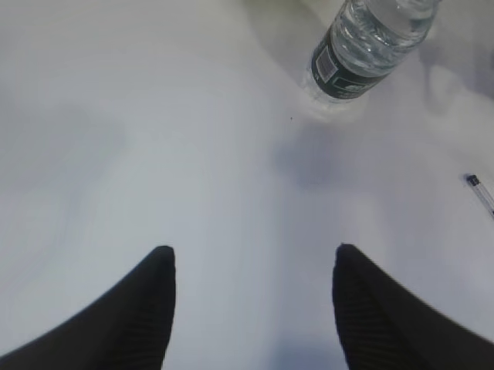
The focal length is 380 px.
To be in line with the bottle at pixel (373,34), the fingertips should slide 79 mm right.
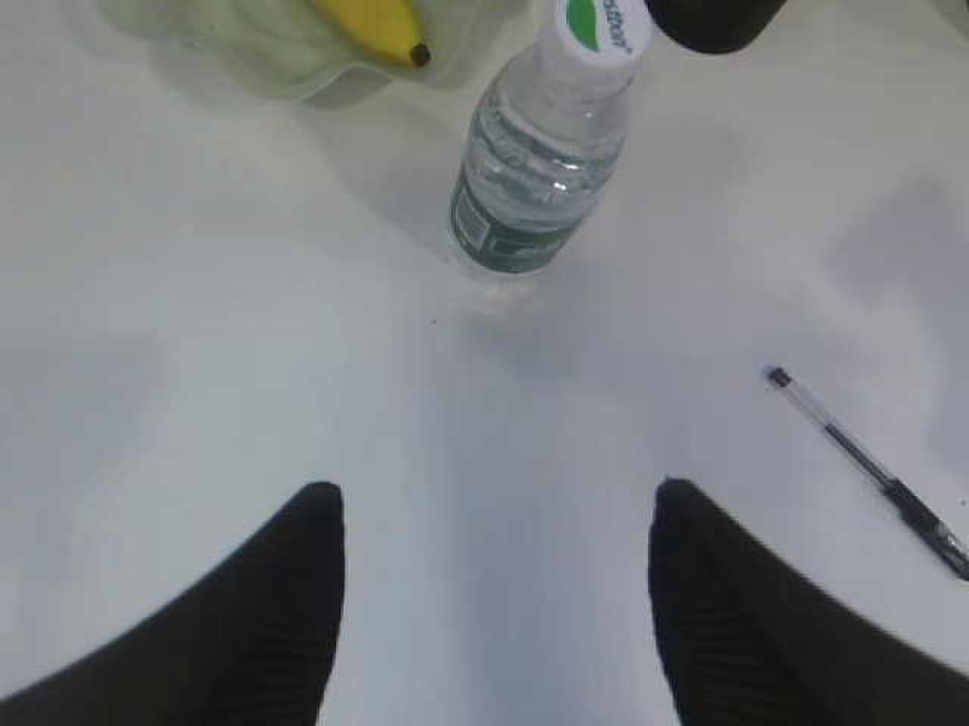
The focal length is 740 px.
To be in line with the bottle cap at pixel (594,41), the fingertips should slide 29 mm right.
